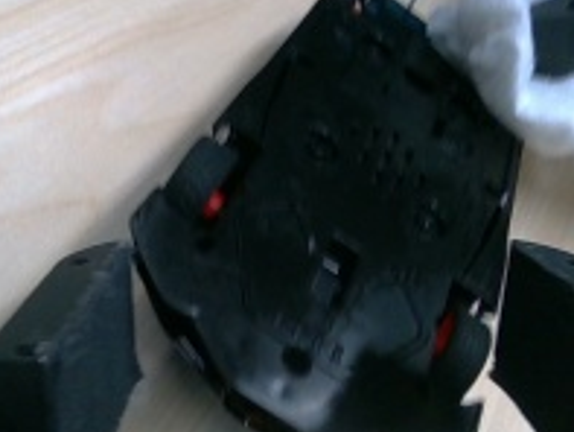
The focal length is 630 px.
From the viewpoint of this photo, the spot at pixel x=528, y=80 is 159 millimetres away.
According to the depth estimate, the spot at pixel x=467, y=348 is 114 millimetres from the camera.
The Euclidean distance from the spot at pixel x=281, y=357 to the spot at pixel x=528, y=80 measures 96 millimetres.
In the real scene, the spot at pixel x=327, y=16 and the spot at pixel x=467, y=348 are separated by 92 millimetres, point to point.
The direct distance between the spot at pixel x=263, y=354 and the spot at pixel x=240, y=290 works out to 12 millimetres.
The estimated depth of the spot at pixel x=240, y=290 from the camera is 110 millimetres.
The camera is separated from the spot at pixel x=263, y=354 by 112 millimetres.
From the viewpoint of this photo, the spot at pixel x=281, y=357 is 112 millimetres away.
